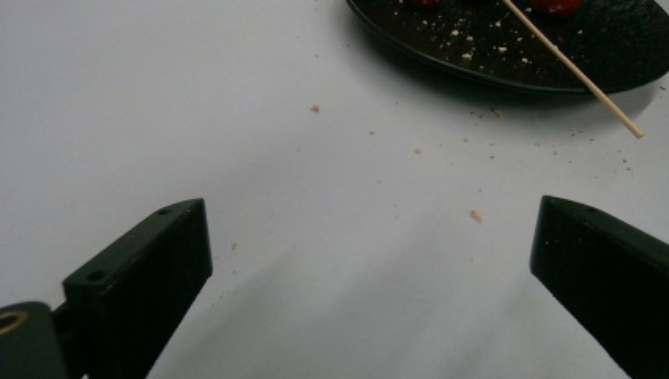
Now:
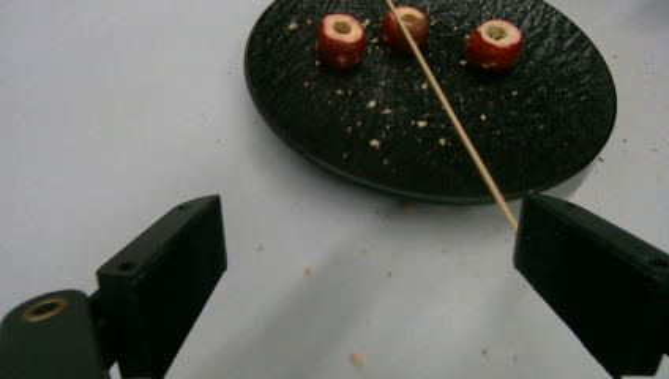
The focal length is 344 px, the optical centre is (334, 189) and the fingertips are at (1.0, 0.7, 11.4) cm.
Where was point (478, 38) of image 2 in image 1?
out of view
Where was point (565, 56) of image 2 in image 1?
[622, 5]
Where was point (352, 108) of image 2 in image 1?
[439, 33]
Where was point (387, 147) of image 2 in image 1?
[477, 61]
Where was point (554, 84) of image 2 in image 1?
[616, 25]
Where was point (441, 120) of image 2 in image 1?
[518, 47]
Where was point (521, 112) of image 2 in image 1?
[589, 46]
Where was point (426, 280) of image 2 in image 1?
[525, 163]
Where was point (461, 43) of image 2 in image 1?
out of view
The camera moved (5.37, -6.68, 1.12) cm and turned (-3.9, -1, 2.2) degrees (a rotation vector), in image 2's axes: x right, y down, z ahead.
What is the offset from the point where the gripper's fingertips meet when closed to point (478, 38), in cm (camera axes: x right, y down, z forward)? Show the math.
Same point in image 1: out of view, so can't triangulate
Depth by eye ≈ 20.0 cm
Right of the camera ≈ 8.5 cm
Down from the camera ≈ -8.9 cm
From the fingertips = (right, down, depth) - fingertips = (8.5, -8.9, 20.0) - (1.0, 0.7, 11.4) = (7.5, -9.6, 8.6) cm
If I closed now, would that point be between the fingertips? no
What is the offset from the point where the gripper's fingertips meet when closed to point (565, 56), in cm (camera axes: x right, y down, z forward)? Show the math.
Same point in image 1: (622, 5)
Lens distortion: small
Corrected for the turn = (622, 5) rotated by (3.9, 1, -2.2) degrees = (637, -41)
Shift in y = -41 - 56 = -97 px
Pixels from centre = -41 - 189 = -230 px
Depth = (focal length · move down - pixels from centre · move ahead) / shift = (344 · (-6.68) - (-230) · 1.12) / (-97) = (-2297.92 - (-257.6)) / (-97) = -2040.32 / (-97) = 21.0 cm
Right of the camera ≈ 14.3 cm
Down from the camera ≈ -8.3 cm
From the fingertips = (right, down, depth) - fingertips = (14.3, -8.3, 21.0) - (1.0, 0.7, 11.4) = (13.3, -9.0, 9.6) cm
If I closed now, would that point be between the fingertips? no
